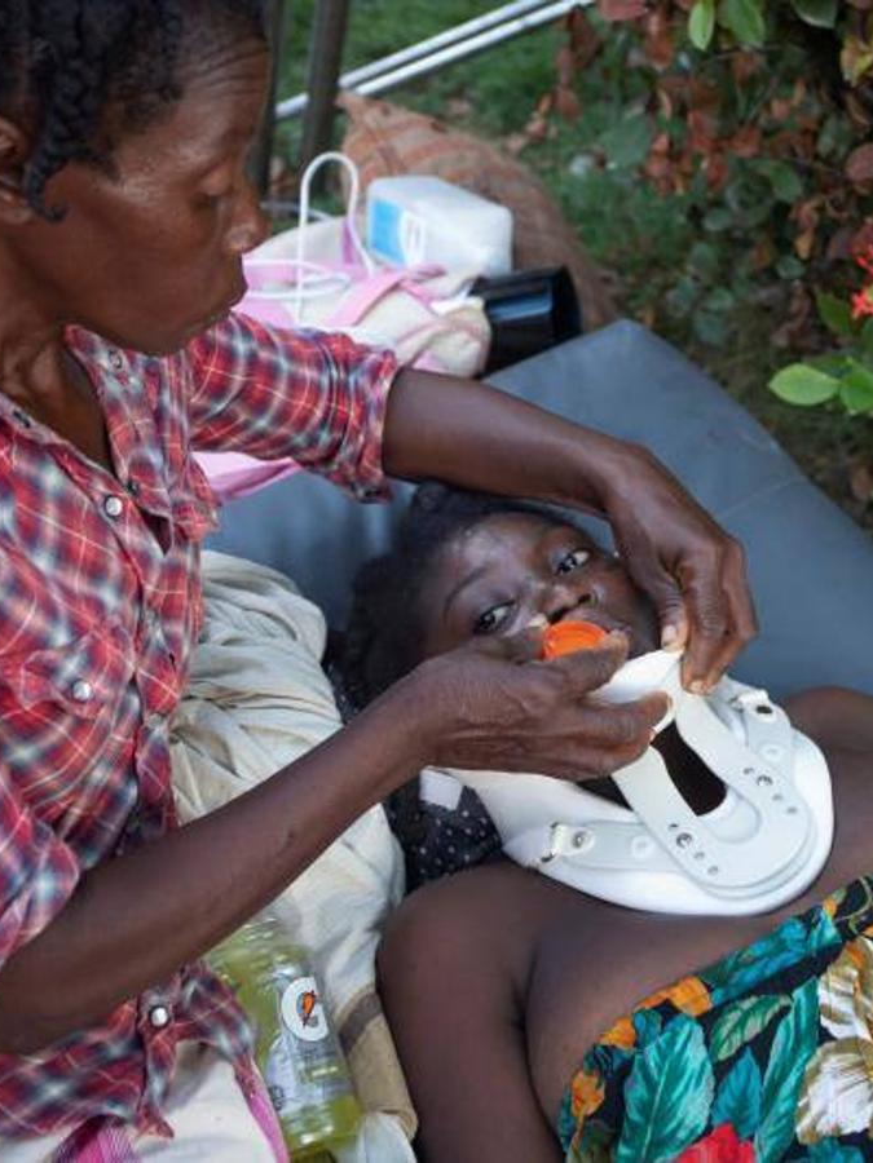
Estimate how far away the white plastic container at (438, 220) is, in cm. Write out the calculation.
Endpoints: (364, 214), (513, 233)
Real span ≈ 29.5 cm
Apparent span = √((513 − 364)² + (233 − 214)²) = 150 px
Focal length ≈ 1780 px
Depth = focal length × real span ÷ apparent span = 1780 × 29.5 ÷ 150 = 350.1 cm
